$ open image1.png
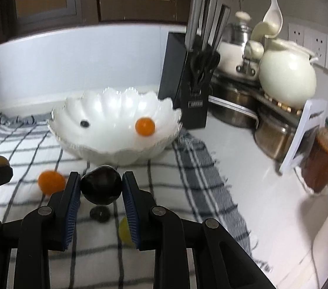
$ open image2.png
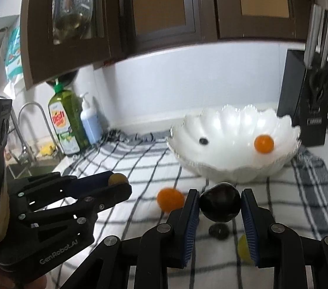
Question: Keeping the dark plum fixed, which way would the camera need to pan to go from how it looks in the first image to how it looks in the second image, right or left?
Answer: left

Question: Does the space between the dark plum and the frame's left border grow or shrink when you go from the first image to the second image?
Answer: grow

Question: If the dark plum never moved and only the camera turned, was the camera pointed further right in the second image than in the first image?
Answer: no

